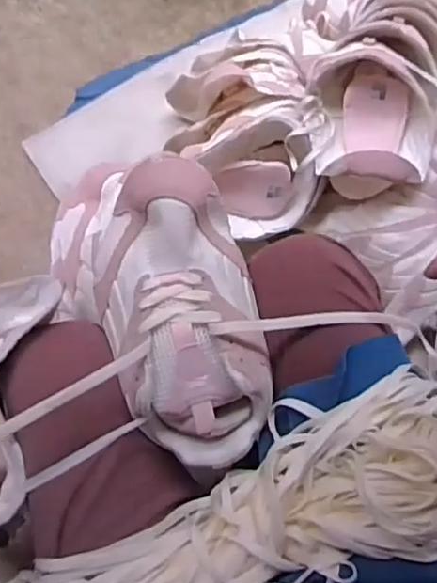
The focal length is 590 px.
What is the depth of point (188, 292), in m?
0.442
